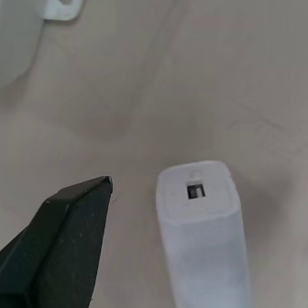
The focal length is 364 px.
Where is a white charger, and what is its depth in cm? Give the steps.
Position in the image: (204, 256)
Edges: (166, 262), (246, 250)
Apparent size = sqrt((246 - 166)^2 + (262 - 250)^2) = 81 px
True size: about 2.3 cm
Depth = focal length * true size / apparent size = 364 * 2.3 / 81 = 10.3 cm
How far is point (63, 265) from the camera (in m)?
0.070
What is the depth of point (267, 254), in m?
0.131
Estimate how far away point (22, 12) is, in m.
0.086
